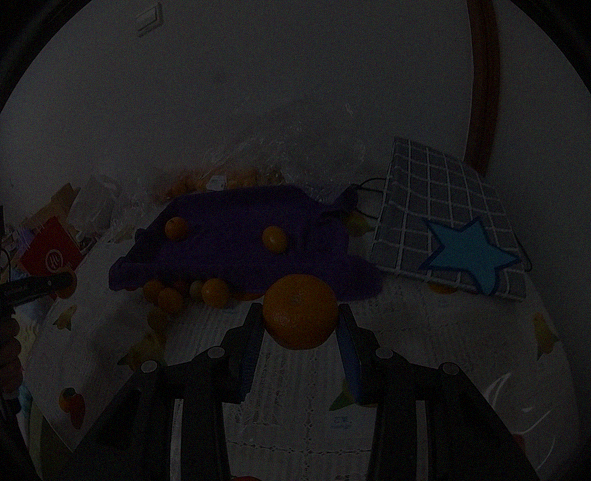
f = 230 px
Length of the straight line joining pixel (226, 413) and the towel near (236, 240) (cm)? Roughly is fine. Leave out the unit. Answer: 24
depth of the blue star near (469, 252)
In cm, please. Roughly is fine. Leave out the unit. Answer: 24
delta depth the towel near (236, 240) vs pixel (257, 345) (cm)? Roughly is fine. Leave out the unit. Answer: 24
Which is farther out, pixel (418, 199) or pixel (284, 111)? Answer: pixel (284, 111)
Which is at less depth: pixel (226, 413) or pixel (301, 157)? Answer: pixel (226, 413)
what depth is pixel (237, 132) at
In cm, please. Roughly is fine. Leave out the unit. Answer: 47
